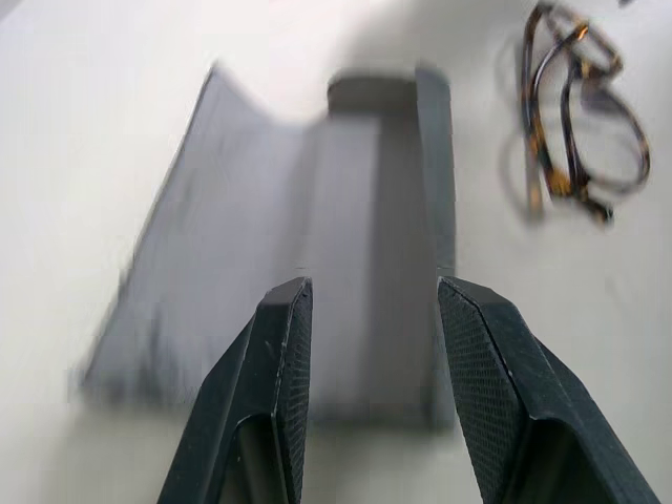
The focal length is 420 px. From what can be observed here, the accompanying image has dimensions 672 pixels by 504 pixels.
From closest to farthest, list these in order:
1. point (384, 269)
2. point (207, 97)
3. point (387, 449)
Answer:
1. point (387, 449)
2. point (384, 269)
3. point (207, 97)

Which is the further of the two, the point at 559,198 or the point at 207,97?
the point at 207,97

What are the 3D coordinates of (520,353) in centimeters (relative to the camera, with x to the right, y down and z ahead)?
(2.9, 1.6, 6.6)

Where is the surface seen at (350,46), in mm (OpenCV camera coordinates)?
(8, -117, 233)

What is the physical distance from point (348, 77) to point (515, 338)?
0.174 m

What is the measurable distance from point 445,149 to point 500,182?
2.6 centimetres

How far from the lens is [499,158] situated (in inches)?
6.91

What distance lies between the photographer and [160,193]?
0.642 ft

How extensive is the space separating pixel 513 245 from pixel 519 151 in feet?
0.154

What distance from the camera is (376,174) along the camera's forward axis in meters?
0.180

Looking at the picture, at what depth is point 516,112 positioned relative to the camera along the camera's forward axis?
186 millimetres

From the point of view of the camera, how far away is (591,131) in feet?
0.571

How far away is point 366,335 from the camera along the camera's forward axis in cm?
13.7

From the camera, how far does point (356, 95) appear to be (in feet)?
0.673

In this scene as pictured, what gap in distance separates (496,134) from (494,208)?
0.131 ft

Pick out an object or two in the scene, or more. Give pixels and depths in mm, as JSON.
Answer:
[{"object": "case", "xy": [316, 240], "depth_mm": 167}]

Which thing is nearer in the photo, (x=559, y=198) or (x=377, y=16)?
(x=559, y=198)

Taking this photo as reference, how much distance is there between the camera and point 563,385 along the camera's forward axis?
6.2cm
